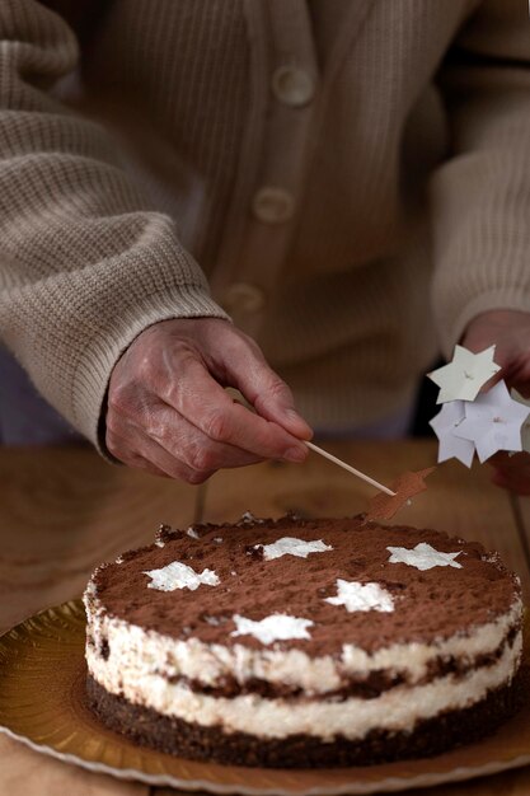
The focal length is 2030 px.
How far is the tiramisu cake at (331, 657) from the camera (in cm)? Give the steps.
Edge pixels: (84, 641), (524, 641)
True size ≈ 22.0 cm
Apparent size = 524 - 84 = 440 px
Distance = focal length × true size / apparent size = 2030 × 22.0 / 440 = 101.5 cm
